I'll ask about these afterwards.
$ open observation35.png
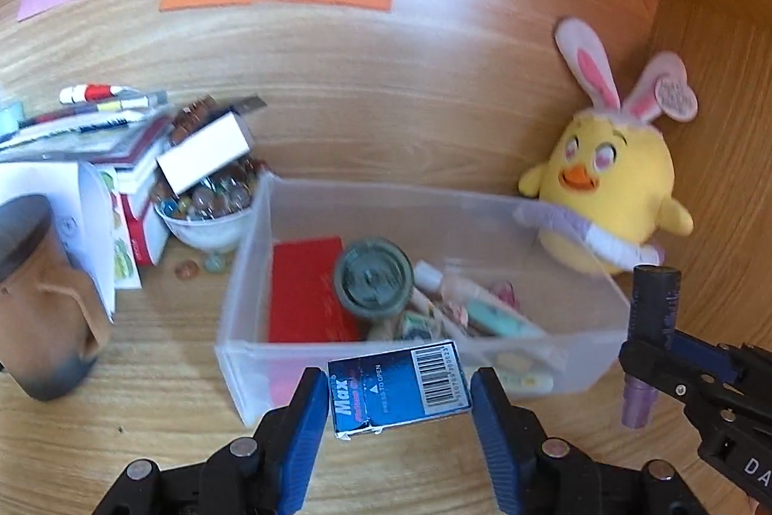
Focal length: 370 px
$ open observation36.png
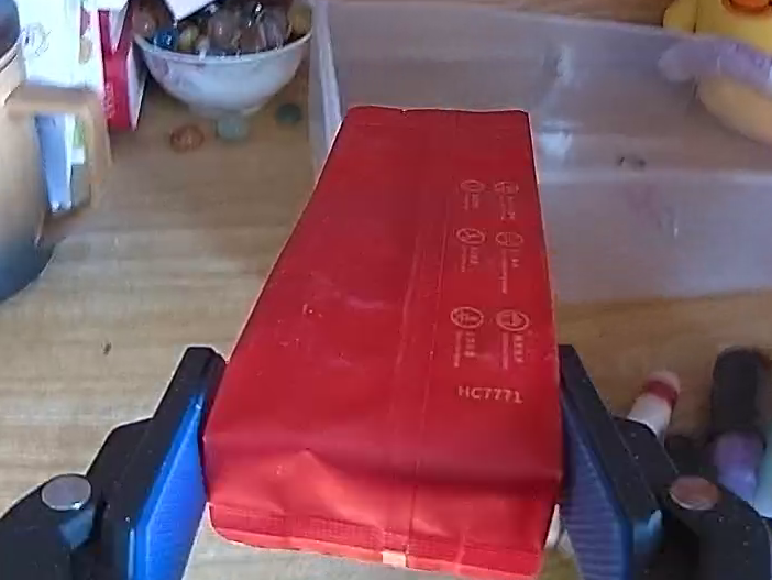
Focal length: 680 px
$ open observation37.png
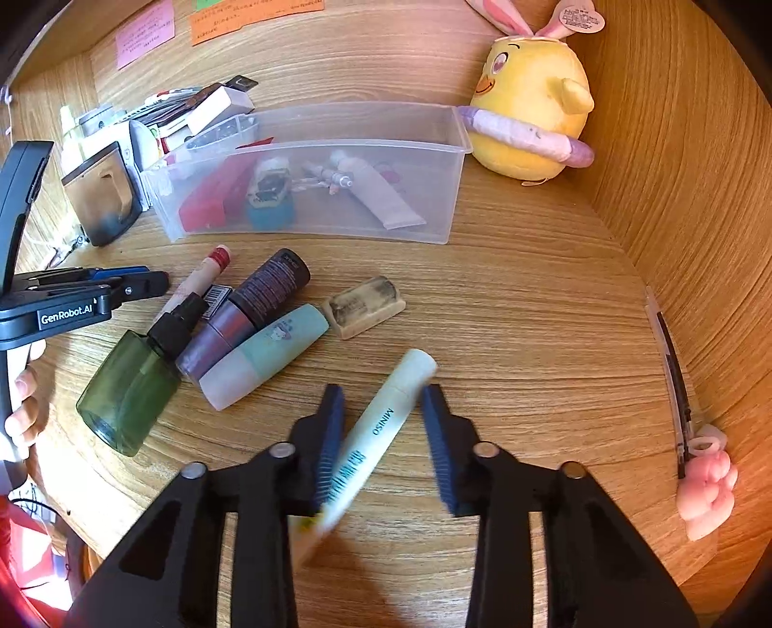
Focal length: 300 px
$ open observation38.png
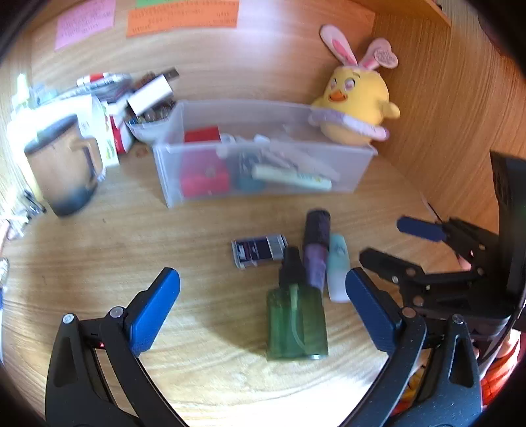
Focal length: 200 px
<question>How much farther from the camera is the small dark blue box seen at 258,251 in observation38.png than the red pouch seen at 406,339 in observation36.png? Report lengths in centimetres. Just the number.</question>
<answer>7.1</answer>
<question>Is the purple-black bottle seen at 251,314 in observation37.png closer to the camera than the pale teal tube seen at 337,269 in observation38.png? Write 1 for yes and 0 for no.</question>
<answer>1</answer>
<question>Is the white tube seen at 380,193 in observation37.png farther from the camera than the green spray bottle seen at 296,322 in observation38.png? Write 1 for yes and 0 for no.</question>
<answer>1</answer>
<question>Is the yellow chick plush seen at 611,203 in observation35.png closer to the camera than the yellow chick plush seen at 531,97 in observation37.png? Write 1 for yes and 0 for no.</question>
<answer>0</answer>
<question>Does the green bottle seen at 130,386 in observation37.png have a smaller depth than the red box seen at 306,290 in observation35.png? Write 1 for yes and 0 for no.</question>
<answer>1</answer>
